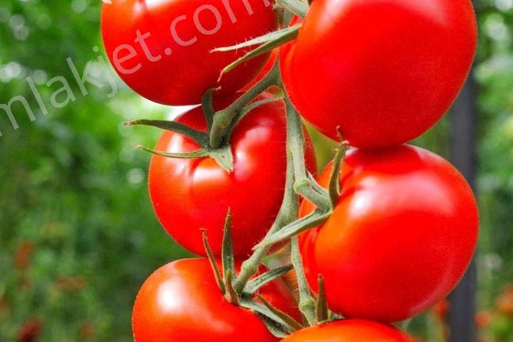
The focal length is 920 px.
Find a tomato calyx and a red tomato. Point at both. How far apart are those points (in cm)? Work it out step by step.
Tomato calyx: at (216, 123), depth: about 33.9 cm
Red tomato: at (381, 47), depth: about 29.6 cm
Difference in the image plane: about 5.5 cm
Depth difference = 33.9 - 29.6 = 4.3 cm
Distance = sqrt(difference in the image plane^2 + depth difference^2) = sqrt(5.5^2 + 4.3^2) = 7.0 cm
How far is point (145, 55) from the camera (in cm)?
34.7
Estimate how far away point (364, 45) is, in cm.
29.5
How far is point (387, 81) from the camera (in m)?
0.29
